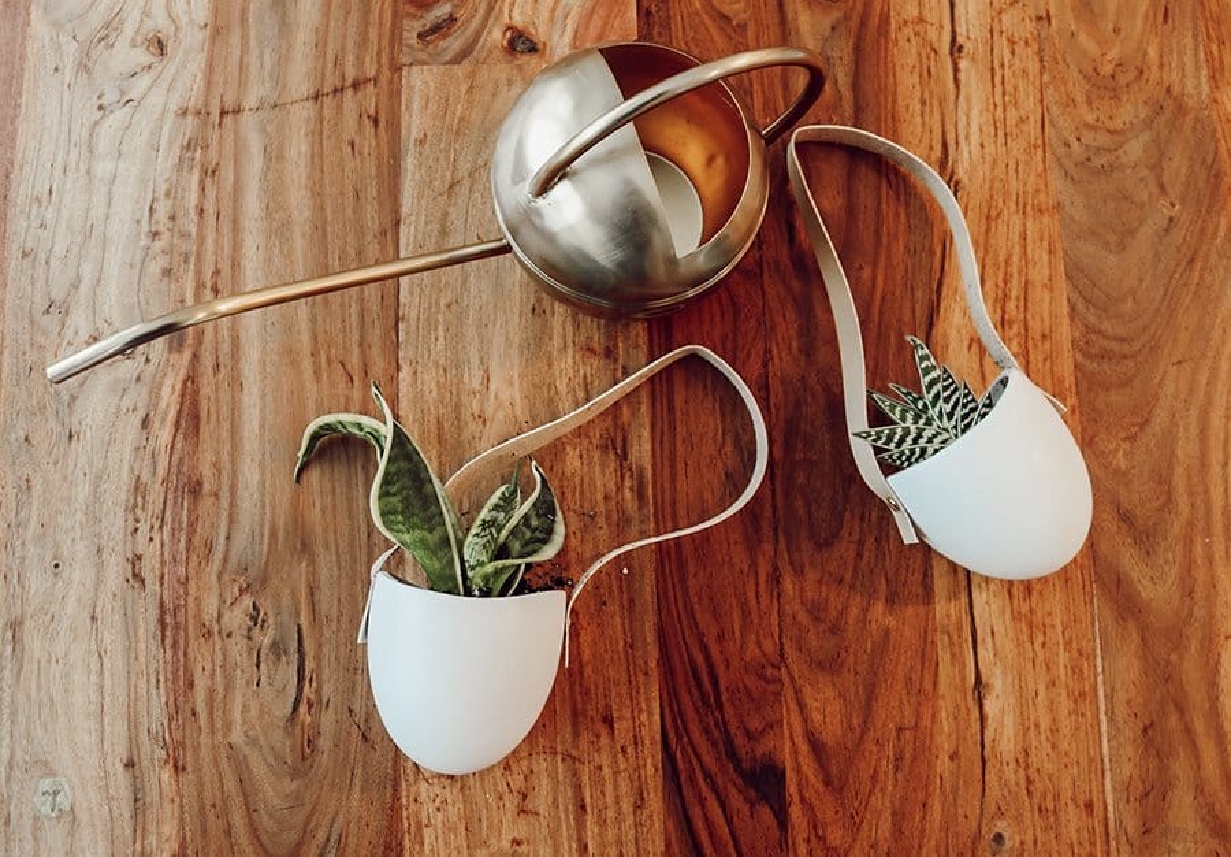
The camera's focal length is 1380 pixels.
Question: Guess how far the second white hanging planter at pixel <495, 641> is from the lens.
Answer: About 67.3 cm

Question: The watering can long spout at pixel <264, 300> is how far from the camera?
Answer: About 65.2 cm

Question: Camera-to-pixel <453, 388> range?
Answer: About 76.1 cm

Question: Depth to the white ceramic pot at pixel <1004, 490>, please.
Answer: About 69.3 cm

